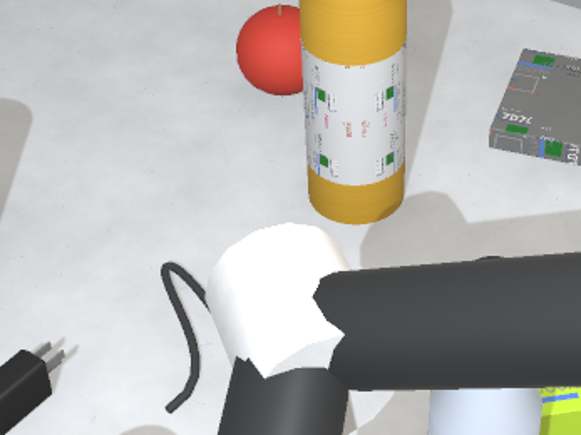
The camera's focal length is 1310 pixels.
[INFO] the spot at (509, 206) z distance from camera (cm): 102
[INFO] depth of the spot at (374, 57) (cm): 91
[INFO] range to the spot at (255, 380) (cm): 50
